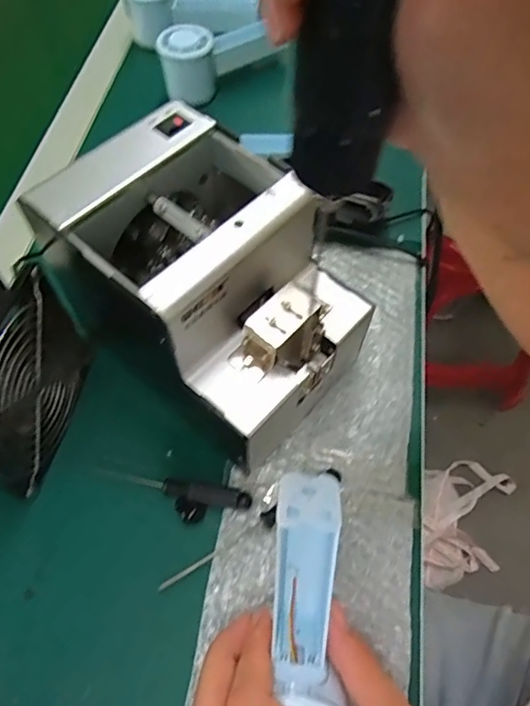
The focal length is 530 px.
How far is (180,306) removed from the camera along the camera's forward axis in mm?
270

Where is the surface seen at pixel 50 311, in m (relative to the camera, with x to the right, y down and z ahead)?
(-0.143, -0.028, 0.355)

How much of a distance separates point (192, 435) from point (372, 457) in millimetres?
129

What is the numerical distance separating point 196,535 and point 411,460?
15.6 centimetres

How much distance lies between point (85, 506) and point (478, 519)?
3.041 feet

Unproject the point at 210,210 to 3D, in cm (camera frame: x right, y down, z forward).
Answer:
(-3.9, -10.2, 37.9)

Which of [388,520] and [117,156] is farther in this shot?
[388,520]

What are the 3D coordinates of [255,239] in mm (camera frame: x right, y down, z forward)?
(-5, -60, 283)

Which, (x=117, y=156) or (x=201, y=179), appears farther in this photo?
(x=201, y=179)

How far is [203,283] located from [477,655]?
1.393ft

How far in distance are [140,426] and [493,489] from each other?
0.918 meters

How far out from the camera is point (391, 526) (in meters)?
0.349

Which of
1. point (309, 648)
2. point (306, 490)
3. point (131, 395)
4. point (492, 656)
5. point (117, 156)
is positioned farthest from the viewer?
point (492, 656)

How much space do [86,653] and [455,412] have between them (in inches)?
39.25

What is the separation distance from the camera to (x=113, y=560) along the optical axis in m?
0.342

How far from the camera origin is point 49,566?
339mm

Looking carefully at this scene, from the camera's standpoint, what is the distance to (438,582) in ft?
3.246

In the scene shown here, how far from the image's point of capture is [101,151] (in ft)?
1.032

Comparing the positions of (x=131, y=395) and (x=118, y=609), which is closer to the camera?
(x=118, y=609)

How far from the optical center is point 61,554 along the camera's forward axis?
343mm

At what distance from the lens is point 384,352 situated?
404 millimetres

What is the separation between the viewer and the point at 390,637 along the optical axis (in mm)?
311

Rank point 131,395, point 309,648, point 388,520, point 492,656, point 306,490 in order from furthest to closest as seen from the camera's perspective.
point 492,656, point 131,395, point 388,520, point 309,648, point 306,490
